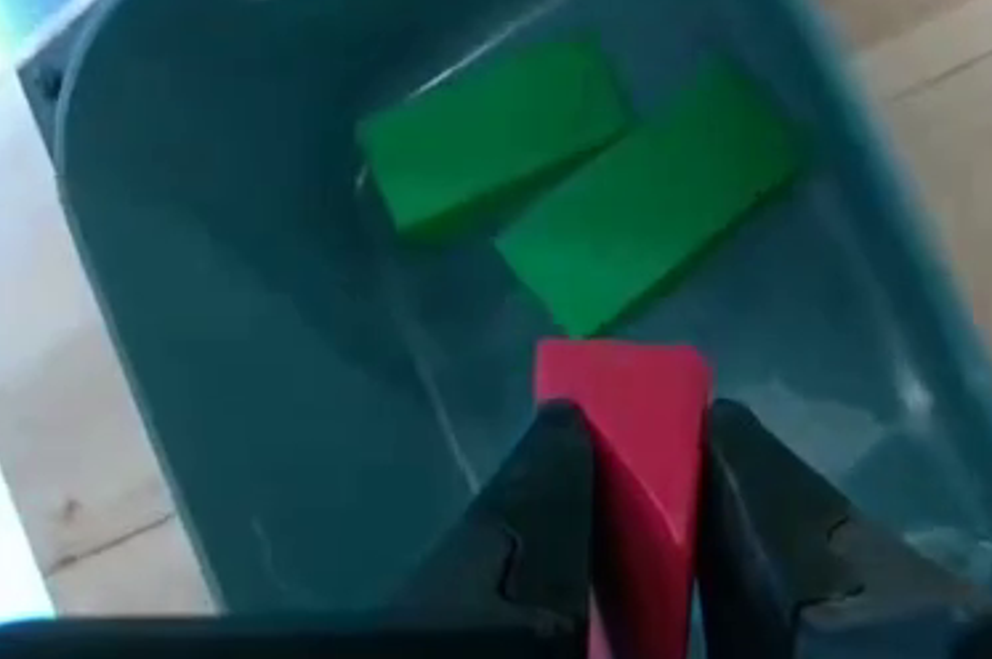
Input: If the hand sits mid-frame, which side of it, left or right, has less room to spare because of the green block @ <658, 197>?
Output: right
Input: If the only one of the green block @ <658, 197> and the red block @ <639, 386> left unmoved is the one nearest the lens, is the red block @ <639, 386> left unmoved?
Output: yes
